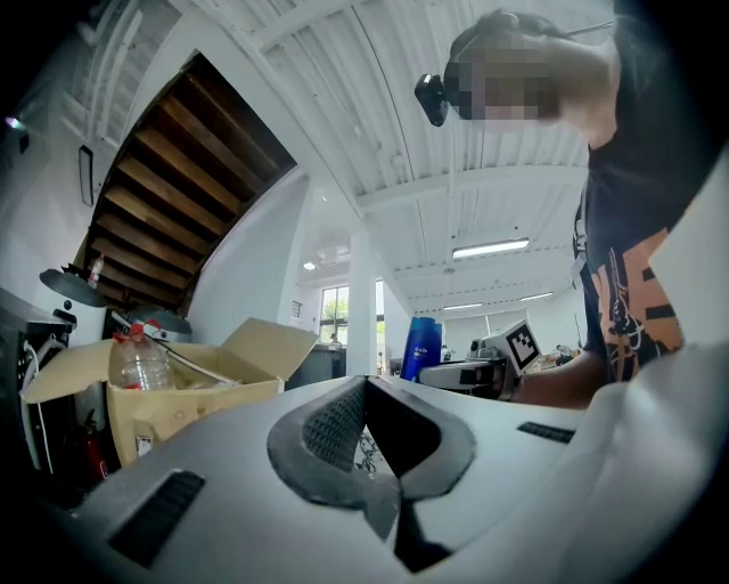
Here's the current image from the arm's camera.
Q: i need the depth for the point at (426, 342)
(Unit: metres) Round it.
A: Approximately 0.22 m
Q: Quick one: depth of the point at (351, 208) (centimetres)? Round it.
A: Approximately 169 cm
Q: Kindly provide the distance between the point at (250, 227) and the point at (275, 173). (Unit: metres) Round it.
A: Approximately 0.59 m
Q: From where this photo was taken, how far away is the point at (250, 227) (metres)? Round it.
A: Approximately 1.51 m
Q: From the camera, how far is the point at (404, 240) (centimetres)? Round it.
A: Approximately 261 cm
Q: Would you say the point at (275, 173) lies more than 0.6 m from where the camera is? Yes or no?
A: Yes
